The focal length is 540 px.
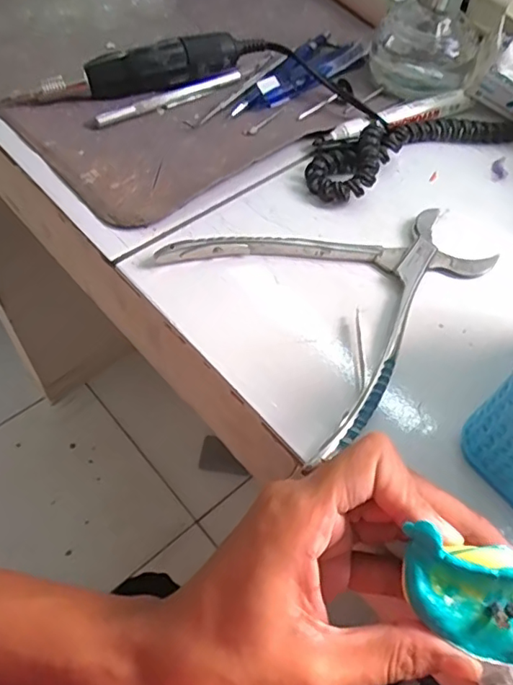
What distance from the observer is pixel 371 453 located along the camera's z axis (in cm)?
19.2

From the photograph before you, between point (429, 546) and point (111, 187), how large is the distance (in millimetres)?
269

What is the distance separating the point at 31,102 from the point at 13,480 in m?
0.835

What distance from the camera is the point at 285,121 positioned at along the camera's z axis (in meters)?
0.382

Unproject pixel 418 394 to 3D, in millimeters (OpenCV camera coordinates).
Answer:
(83, 26, 275)

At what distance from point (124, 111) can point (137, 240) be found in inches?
4.41

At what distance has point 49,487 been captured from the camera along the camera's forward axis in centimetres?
101.4

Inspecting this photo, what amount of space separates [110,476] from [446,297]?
871mm

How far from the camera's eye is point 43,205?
0.358m

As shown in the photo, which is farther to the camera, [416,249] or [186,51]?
[186,51]

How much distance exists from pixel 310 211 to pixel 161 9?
254 mm

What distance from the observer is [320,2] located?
0.482 metres

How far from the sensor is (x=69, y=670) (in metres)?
0.208

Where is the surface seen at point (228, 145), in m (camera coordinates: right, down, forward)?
(-0.019, -0.133, 0.364)

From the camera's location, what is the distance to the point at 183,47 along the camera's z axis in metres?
0.374

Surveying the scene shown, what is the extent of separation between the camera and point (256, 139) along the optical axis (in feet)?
1.210

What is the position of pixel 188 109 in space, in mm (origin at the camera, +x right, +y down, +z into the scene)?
(-48, -164, 383)

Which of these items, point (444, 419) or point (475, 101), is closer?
point (444, 419)

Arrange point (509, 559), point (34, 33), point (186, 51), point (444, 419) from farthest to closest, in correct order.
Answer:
point (34, 33)
point (186, 51)
point (444, 419)
point (509, 559)

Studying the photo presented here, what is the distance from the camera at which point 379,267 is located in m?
0.315

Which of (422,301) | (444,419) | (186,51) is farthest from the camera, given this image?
(186,51)

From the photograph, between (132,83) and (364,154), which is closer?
(364,154)

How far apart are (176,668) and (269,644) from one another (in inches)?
1.40
